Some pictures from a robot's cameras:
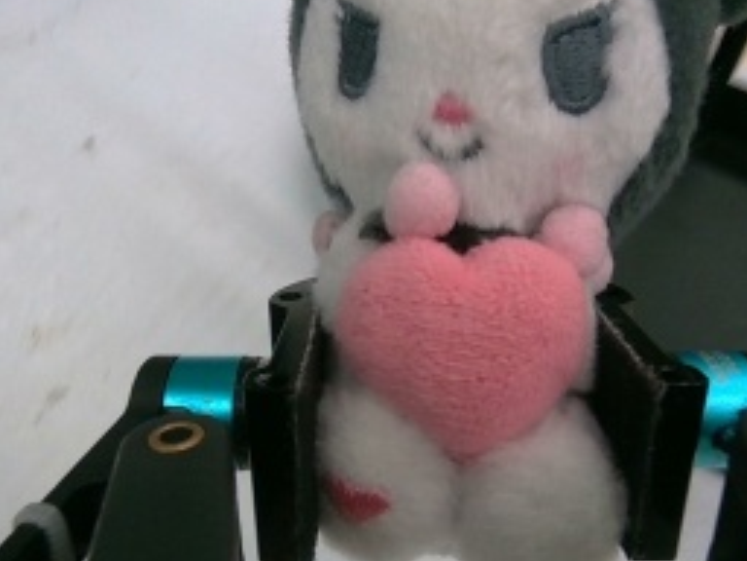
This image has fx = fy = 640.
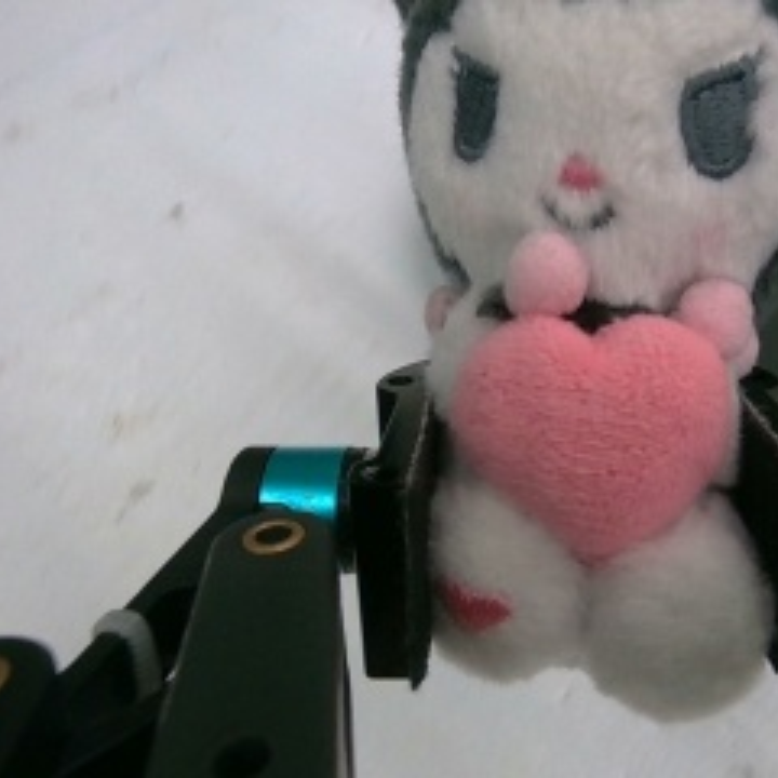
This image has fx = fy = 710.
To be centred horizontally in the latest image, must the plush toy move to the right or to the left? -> left
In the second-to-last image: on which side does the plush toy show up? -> right
